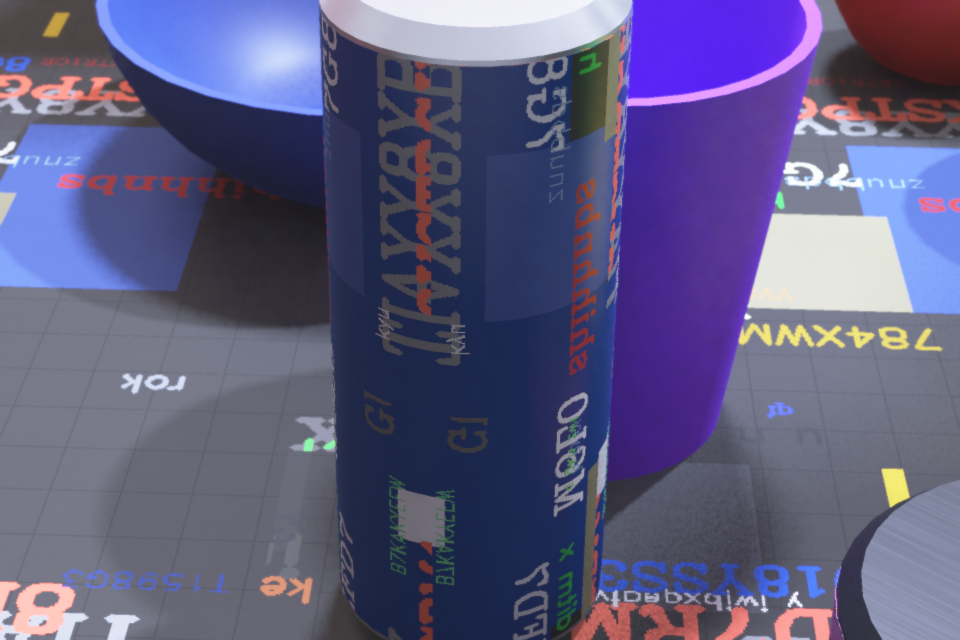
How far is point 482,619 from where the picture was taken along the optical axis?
1.217 ft

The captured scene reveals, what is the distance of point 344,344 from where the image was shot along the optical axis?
1.161 feet

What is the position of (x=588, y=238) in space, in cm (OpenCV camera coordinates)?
(1.9, -1.4, 33.7)

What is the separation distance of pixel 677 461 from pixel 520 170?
5.31 inches

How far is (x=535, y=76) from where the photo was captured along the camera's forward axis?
31.3 cm

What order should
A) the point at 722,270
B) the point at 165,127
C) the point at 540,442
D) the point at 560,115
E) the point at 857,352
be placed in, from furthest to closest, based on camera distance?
1. the point at 165,127
2. the point at 857,352
3. the point at 722,270
4. the point at 540,442
5. the point at 560,115

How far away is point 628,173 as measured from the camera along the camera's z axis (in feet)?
1.241

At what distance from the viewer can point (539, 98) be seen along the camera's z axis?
31.5 cm

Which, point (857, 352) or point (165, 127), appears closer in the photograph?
point (857, 352)

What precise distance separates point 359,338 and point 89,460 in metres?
0.114

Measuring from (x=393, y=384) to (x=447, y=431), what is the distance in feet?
0.042

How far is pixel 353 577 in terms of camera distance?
0.382 m

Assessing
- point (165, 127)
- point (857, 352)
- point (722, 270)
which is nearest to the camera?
point (722, 270)

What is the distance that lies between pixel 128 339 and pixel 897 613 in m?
0.215

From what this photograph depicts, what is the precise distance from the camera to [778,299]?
1.632 ft

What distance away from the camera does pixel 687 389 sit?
423mm

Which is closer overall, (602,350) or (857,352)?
(602,350)

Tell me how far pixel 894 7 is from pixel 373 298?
0.934 ft

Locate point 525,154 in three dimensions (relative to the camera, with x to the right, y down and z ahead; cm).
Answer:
(0.7, -2.7, 31.9)

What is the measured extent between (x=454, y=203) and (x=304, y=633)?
109 mm

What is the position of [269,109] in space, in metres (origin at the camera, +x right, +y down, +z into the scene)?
(-0.051, -0.051, 0.475)

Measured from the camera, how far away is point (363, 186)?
33.0 cm

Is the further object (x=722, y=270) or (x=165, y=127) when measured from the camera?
(x=165, y=127)
